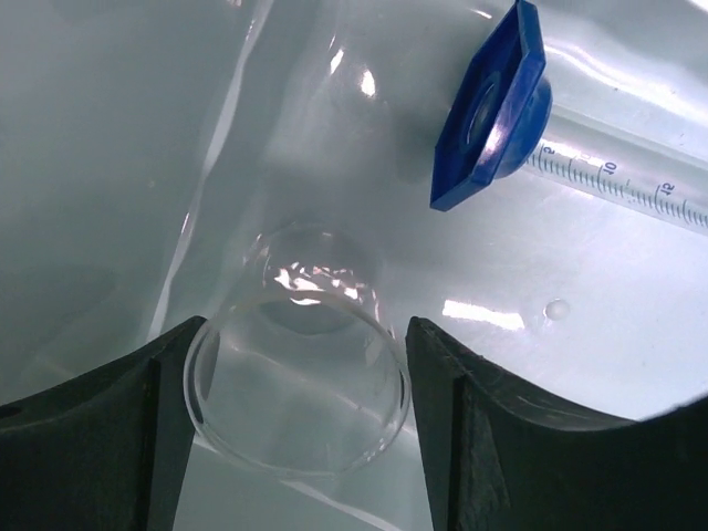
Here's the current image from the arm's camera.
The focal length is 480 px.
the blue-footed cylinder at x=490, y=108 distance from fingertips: 8.1 centimetres.
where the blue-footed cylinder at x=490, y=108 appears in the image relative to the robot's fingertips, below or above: Above.
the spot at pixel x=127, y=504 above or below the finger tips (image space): Below.
